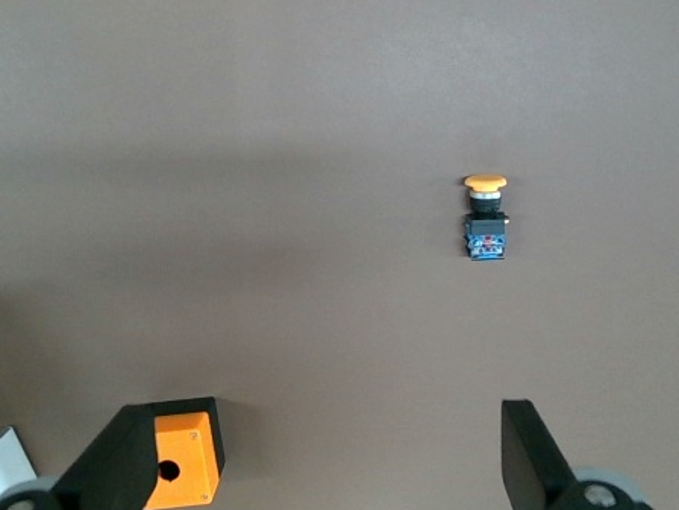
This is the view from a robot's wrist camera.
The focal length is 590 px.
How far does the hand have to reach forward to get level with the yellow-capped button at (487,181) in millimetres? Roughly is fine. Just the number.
381
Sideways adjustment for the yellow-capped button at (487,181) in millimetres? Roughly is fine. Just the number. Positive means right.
+125
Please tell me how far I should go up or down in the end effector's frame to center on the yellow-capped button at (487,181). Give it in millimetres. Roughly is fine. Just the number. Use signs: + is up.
+31
